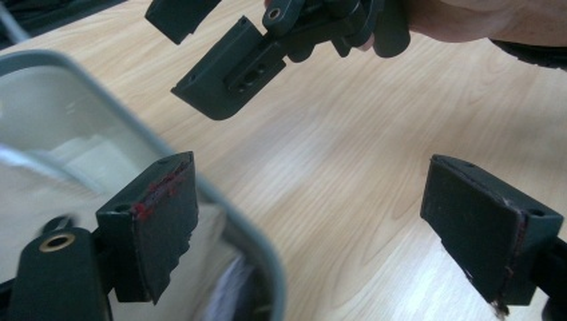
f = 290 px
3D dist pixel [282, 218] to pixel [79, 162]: 7.5 inches
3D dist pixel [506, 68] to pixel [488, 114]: 3.9 inches
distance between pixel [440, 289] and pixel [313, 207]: 4.4 inches
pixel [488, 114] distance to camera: 12.7 inches
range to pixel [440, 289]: 8.4 inches
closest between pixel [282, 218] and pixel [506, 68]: pixel [282, 218]
